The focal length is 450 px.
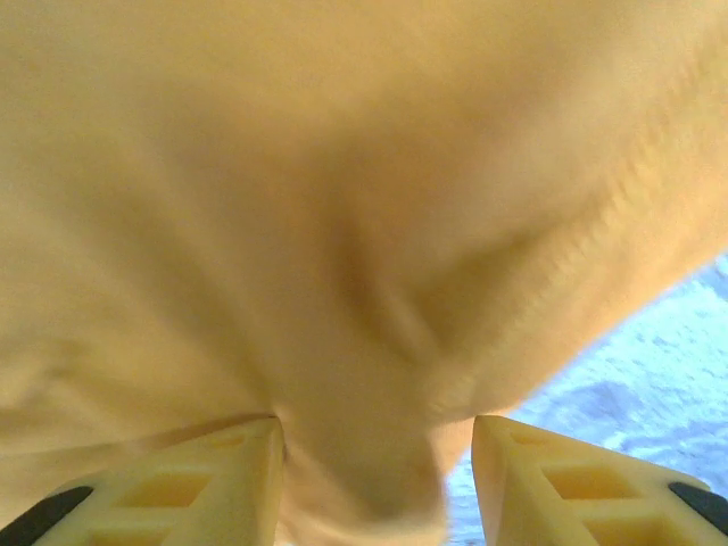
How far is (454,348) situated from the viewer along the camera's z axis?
0.102 m

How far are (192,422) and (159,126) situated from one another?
0.066 m

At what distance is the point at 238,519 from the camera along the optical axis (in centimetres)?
6.6

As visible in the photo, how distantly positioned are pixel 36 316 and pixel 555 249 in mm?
107

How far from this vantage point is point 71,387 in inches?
3.78

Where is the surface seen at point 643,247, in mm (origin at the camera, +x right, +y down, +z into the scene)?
(61, -6, 99)

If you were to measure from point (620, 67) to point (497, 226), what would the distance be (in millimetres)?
35

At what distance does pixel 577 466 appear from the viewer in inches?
2.75

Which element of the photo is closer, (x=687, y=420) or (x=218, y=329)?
(x=218, y=329)

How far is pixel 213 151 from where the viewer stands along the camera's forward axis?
0.254ft

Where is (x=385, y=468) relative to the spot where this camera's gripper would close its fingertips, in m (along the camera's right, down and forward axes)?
(0.003, 0.014, 0.020)

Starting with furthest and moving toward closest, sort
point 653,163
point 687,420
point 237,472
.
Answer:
1. point 687,420
2. point 653,163
3. point 237,472

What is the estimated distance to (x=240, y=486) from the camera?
0.221 feet

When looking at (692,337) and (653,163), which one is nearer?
(653,163)

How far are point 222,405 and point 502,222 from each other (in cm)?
7.4

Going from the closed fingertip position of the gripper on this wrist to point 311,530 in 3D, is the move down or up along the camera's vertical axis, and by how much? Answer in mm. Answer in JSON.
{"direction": "down", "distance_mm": 37}

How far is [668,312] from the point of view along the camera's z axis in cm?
11.3

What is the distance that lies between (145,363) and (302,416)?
37 millimetres

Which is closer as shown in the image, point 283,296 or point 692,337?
point 283,296

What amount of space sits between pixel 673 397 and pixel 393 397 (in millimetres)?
90

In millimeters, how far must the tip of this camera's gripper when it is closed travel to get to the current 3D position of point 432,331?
26

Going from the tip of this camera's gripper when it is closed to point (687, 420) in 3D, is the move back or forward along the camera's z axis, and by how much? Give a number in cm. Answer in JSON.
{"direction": "forward", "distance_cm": 4.6}

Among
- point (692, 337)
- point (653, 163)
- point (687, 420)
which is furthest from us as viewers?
point (687, 420)

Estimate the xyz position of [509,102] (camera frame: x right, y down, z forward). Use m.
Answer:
(0.024, -0.030, 0.077)

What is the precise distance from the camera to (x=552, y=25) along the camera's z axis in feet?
0.234

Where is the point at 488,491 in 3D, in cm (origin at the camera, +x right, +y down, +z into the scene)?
(2.2, 4.1, 8.2)

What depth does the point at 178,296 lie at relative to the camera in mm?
90
